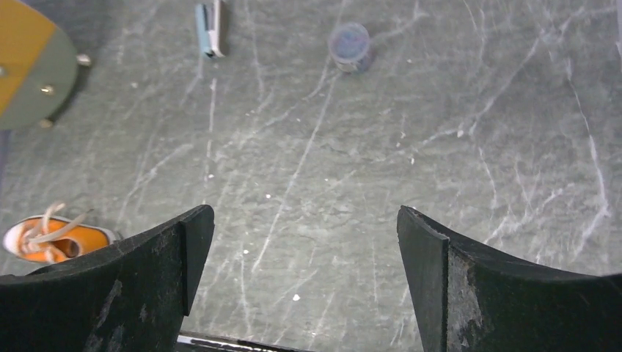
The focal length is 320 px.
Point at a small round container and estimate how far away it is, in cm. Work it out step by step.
Position in the image: (348, 39)
Endpoints: (347, 23), (351, 72)
Size in pixels = √((351 − 347)² + (72 − 23)²) = 49 px
True size ≈ 7.0 cm
Distance from the camera = focal length × true size / size in pixels = 320 × 7.0 / 49 = 45.7 cm
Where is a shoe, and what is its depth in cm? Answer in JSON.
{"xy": [48, 238], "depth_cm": 52.6}
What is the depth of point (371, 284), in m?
0.450
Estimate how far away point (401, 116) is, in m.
0.473
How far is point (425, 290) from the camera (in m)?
0.111
